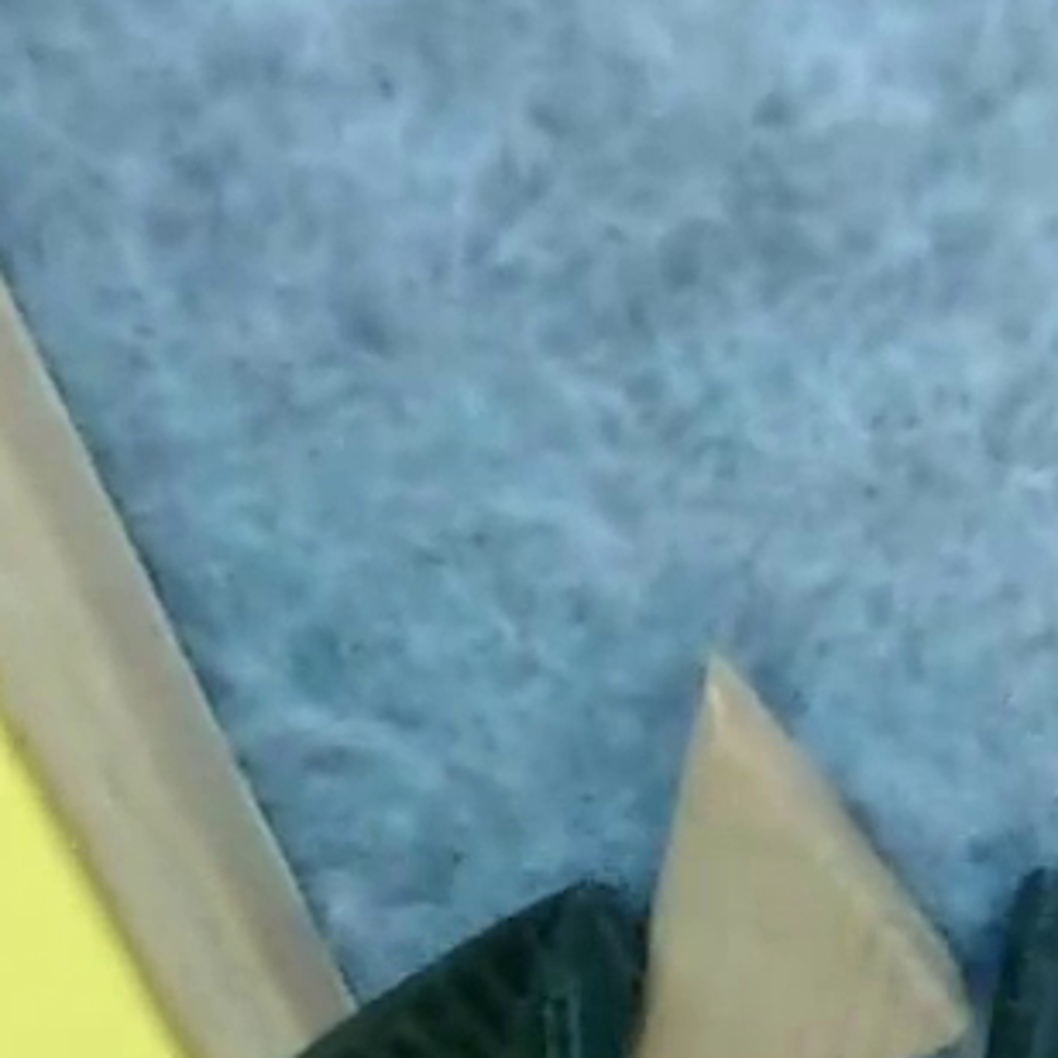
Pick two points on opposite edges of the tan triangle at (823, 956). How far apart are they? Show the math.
True size ≈ 2.5 cm
Edges: (649, 924), (963, 983)
Apparent size = √((963 − 649)² + (983 − 924)²) = 319 px
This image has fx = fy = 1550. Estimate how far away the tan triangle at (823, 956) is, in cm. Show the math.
Distance from the camera = focal length × true size ÷ apparent size = 1550 × 2.5 ÷ 319 = 12.1 cm
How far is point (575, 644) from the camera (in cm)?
11.3
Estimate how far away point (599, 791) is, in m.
0.118
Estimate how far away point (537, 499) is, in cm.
10.9
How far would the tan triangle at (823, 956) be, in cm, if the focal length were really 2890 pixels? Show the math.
Distance from the camera = focal length × true size ÷ apparent size = 2890 × 2.5 ÷ 319 = 22.6 cm
